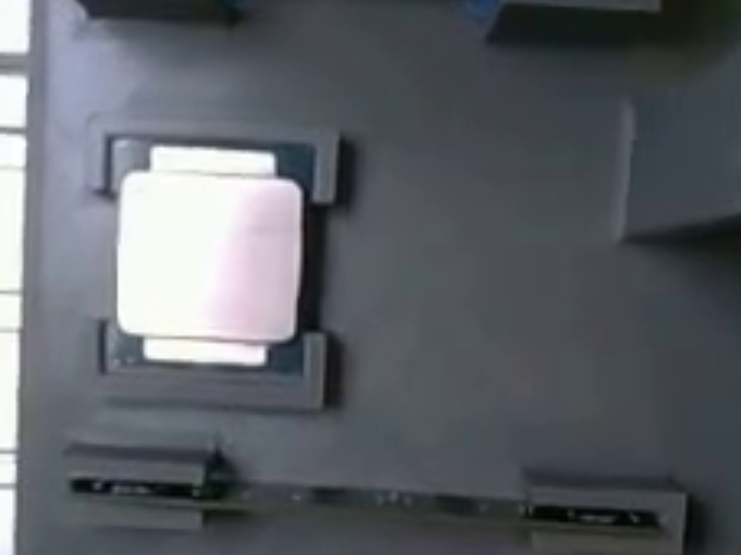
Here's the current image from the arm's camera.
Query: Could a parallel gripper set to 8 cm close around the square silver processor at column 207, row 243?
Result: yep
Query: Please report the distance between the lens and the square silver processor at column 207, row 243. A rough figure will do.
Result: 30 cm
